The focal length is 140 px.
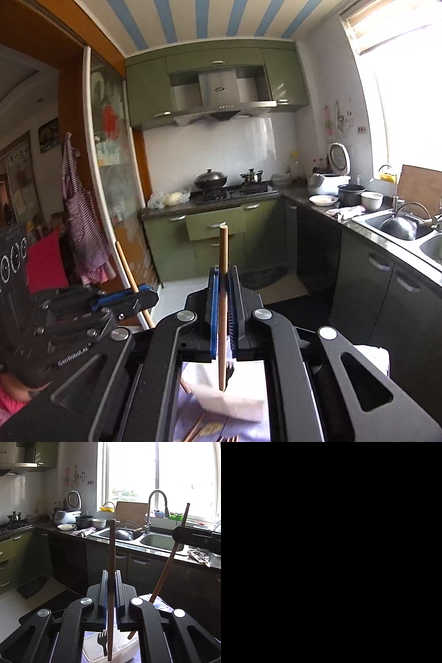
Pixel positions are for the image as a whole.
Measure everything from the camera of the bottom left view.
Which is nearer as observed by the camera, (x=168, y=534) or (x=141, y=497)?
(x=168, y=534)

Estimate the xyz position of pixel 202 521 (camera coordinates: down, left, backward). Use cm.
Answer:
(-29.0, -92.7, -112.7)

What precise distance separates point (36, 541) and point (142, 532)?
1.31 metres

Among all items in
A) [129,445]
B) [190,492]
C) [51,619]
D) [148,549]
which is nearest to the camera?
[51,619]

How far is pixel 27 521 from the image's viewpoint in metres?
1.73

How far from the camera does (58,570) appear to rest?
1.59 meters

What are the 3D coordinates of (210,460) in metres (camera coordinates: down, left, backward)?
(-0.898, -1.028, -0.857)

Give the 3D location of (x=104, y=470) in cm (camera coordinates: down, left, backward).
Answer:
(-105.3, 7.4, -153.1)

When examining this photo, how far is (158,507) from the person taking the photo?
1340 millimetres

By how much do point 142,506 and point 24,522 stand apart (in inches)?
63.18

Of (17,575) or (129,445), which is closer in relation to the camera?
(129,445)

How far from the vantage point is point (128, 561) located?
970 mm

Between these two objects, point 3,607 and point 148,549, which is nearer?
point 148,549

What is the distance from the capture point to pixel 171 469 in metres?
1.14

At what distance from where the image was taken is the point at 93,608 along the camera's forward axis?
8.0cm

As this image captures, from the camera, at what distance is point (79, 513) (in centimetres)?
158.0

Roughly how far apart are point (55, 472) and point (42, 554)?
126.1 centimetres

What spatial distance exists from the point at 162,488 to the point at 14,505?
2.07m

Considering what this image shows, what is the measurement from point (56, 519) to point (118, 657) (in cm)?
154.1

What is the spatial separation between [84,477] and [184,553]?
151.3cm

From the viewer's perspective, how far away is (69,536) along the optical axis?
1211mm

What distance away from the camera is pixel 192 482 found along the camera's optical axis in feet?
3.53

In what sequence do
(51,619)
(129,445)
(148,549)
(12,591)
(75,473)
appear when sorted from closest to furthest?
1. (51,619)
2. (148,549)
3. (129,445)
4. (12,591)
5. (75,473)
